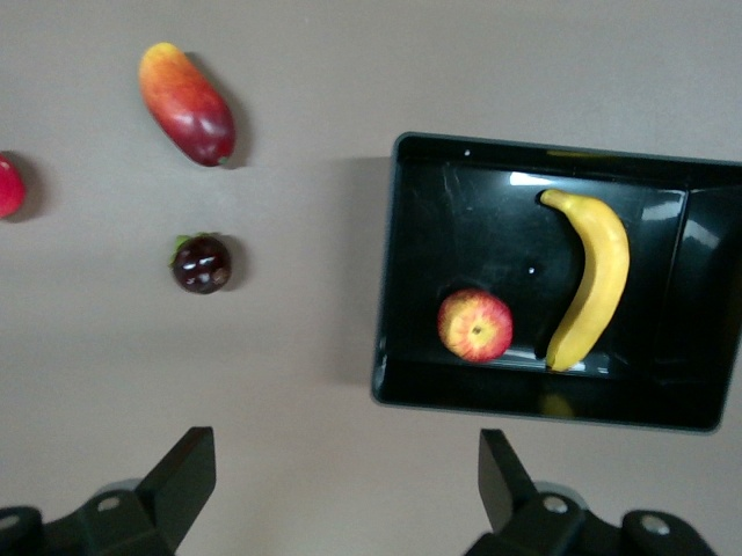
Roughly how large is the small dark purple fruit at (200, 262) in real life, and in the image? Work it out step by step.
True size ≈ 5.9 cm
Edges: (197, 235), (205, 294)
Size in the image = √((205 - 197)² + (294 - 235)²) = 60 px
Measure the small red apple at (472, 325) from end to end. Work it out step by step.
True size ≈ 7.1 cm
Edges: (437, 325), (511, 325)
Size in the image = 511 - 437 = 74 px
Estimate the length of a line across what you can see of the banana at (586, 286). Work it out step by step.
True size ≈ 15.7 cm
Edges: (583, 196), (589, 350)
Size in the image = √((589 - 583)² + (350 - 196)²) = 154 px
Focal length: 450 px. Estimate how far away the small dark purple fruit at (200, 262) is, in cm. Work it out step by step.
Depth = focal length · true size / size in the image = 450 · 5.9 / 60 = 44.2 cm
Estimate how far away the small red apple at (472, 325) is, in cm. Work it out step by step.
Depth = focal length · true size / size in the image = 450 · 7.1 / 74 = 43.2 cm
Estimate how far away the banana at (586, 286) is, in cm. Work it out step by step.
Depth = focal length · true size / size in the image = 450 · 15.7 / 154 = 45.9 cm
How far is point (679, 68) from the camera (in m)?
0.439
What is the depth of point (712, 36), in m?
0.433
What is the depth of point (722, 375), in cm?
40.8
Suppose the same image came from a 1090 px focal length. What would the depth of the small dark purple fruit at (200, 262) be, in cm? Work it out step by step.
Depth = focal length · true size / size in the image = 1090 · 5.9 / 60 = 107.2 cm
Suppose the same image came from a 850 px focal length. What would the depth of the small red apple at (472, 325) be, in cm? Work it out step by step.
Depth = focal length · true size / size in the image = 850 · 7.1 / 74 = 81.6 cm
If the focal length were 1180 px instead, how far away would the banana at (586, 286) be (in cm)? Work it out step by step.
Depth = focal length · true size / size in the image = 1180 · 15.7 / 154 = 120.3 cm
